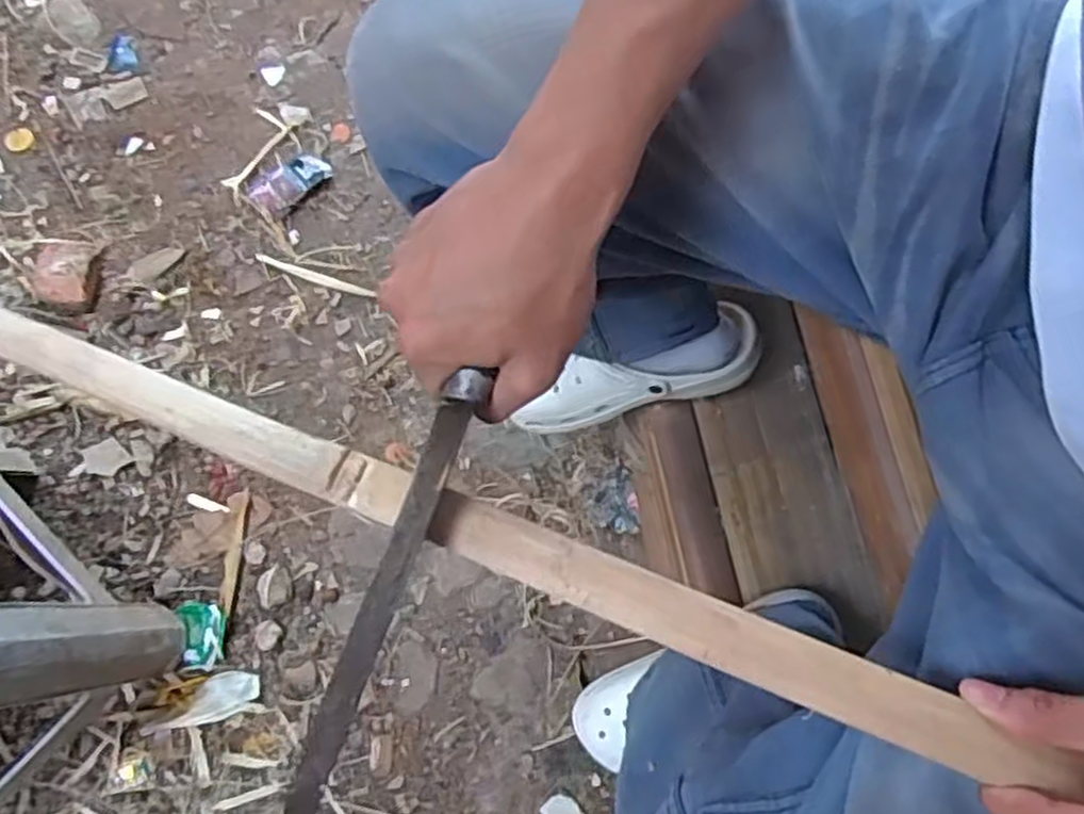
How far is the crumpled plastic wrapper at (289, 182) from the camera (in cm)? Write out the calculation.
Endpoints: (258, 210), (320, 158)
Actual size ≈ 11.3 cm
Size in the image = sqrt((320 - 258)^2 + (210 - 158)^2) = 81 px
Focal length ≈ 820 px
Depth = focal length * actual size / size in the image = 820 * 11.3 / 81 = 114.4 cm
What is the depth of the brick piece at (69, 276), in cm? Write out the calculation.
Endpoints: (30, 276), (99, 275)
Actual size ≈ 9.2 cm
Size in the image = sqrt((99 - 30)^2 + (276 - 275)^2) = 69 px
Depth = focal length * actual size / size in the image = 820 * 9.2 / 69 = 109.3 cm
